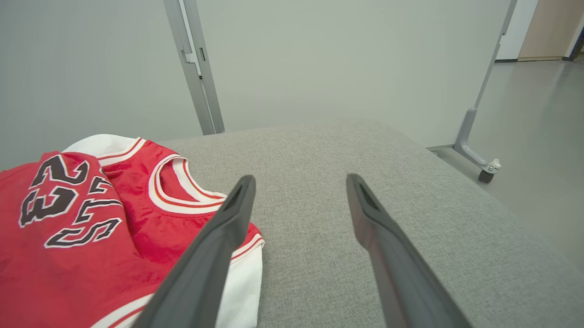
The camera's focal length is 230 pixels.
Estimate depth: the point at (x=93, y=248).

19.5 cm.

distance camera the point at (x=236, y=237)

8.2 cm.

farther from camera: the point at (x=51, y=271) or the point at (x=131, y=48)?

The point at (x=131, y=48).

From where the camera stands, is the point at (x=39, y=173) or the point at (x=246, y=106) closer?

The point at (x=39, y=173).

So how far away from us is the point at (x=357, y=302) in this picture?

18.0 cm.

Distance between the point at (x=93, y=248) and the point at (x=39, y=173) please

16.0 cm.

